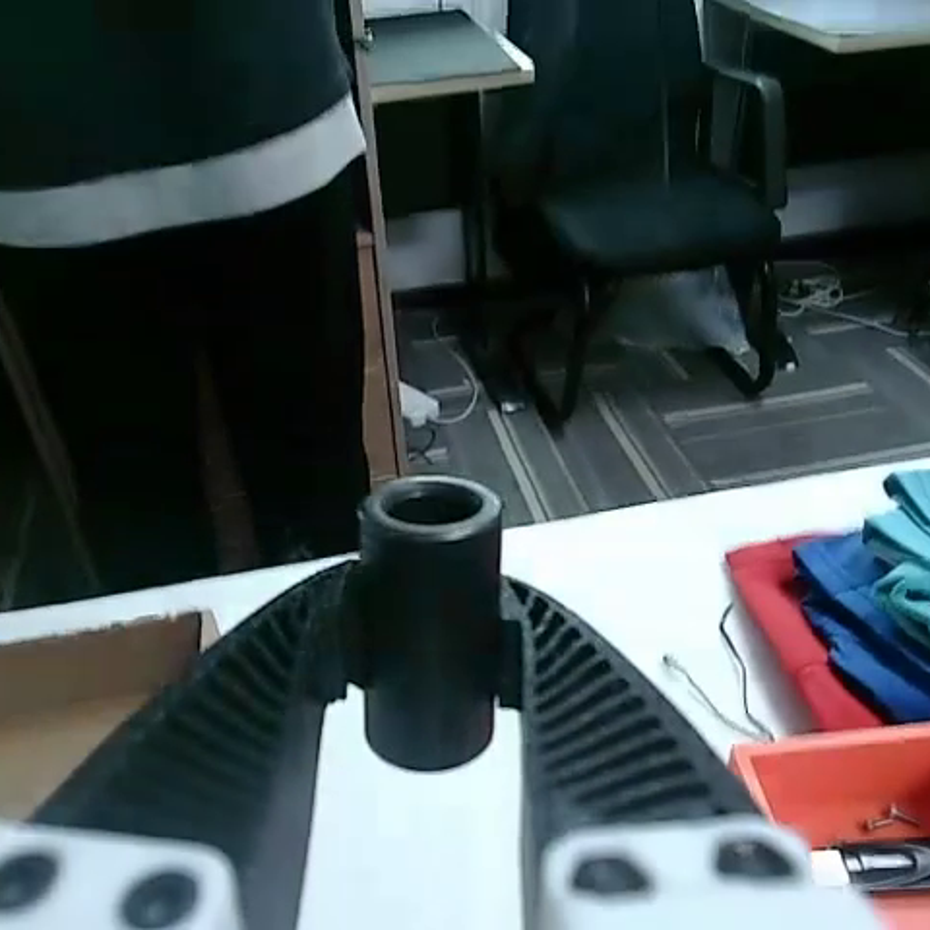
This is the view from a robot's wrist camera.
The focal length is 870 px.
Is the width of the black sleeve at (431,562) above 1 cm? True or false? True
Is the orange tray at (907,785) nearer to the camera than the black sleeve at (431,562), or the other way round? The black sleeve
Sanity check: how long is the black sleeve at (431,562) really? 4.9 cm
